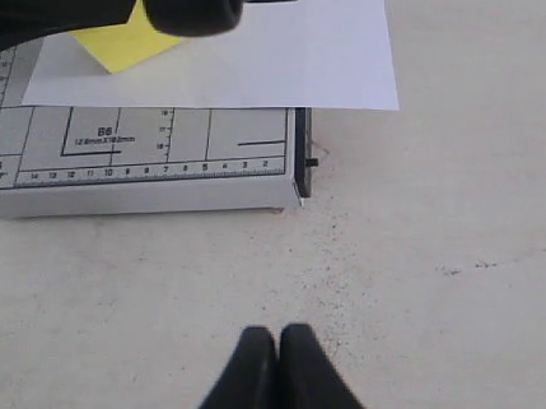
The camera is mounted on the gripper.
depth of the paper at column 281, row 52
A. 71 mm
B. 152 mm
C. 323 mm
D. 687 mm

C. 323 mm

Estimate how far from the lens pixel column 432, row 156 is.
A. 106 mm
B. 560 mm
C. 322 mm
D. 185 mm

C. 322 mm

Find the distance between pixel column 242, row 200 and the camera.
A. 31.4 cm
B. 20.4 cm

A. 31.4 cm

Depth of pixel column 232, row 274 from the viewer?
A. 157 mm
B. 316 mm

B. 316 mm

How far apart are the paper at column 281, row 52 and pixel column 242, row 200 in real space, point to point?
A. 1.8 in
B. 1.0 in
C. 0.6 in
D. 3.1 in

D. 3.1 in

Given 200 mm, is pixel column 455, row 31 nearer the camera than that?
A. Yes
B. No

B. No

